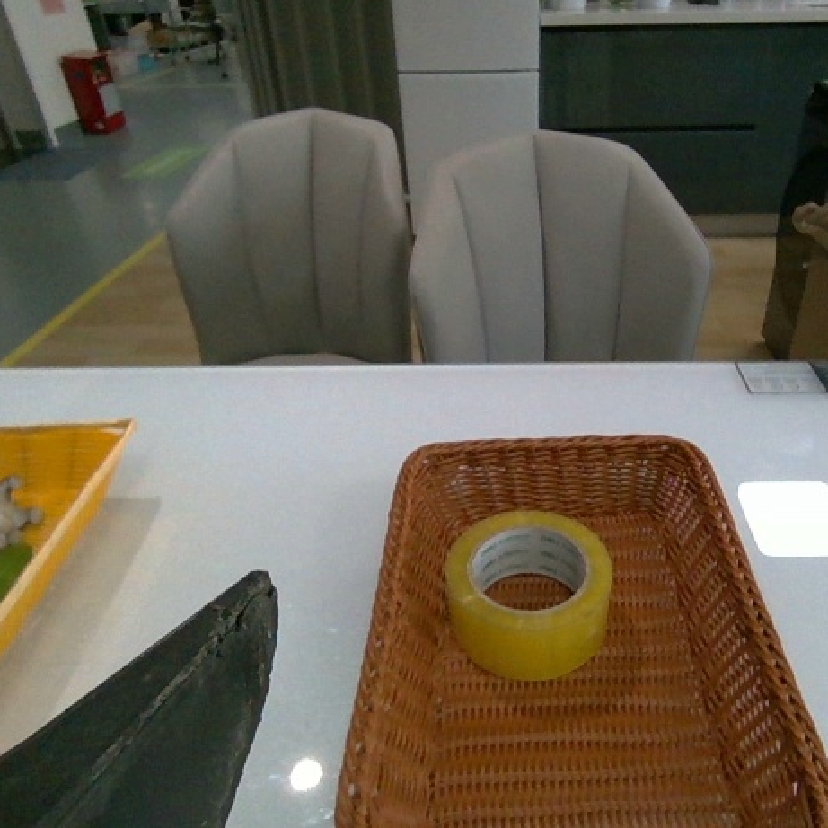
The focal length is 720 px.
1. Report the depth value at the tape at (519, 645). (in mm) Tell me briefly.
The tape at (519, 645) has a depth from the camera of 443 millimetres.
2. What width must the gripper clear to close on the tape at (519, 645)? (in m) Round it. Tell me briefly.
The physical width of the tape at (519, 645) comes out to 0.10 metres.
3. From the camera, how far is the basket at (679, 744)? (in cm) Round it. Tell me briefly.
The basket at (679, 744) is at a depth of 43 centimetres.
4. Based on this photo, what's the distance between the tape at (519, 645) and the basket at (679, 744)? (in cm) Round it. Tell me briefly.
Taking depth into account, the tape at (519, 645) and the basket at (679, 744) are 11 centimetres apart.
